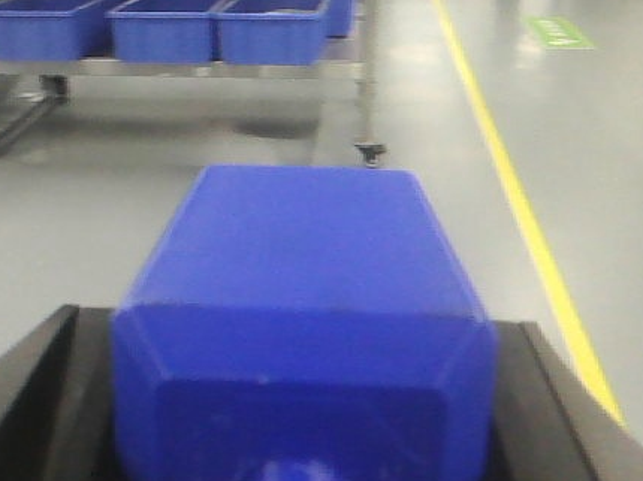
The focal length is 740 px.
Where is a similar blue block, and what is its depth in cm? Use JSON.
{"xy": [302, 333], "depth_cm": 8.0}
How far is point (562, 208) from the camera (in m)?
2.380
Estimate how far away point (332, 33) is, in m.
2.863
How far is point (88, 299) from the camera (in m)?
1.993
